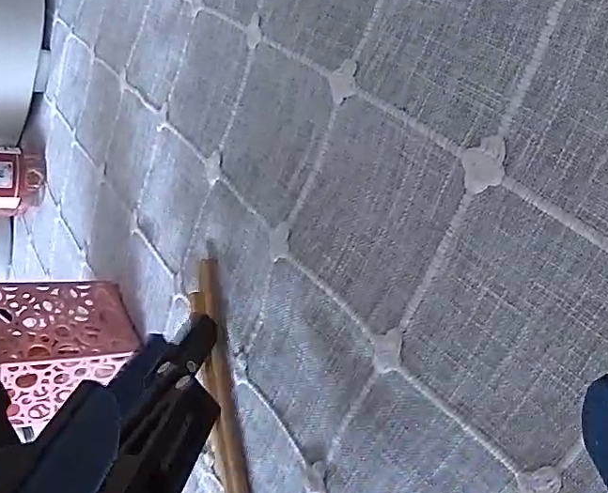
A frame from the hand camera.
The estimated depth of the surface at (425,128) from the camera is 18.2 centimeters.
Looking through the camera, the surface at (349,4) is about 20.8 centimeters away.
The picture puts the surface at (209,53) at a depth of 28.8 centimeters.
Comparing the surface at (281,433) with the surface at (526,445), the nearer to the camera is the surface at (526,445).
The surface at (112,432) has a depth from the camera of 10.7 centimeters.
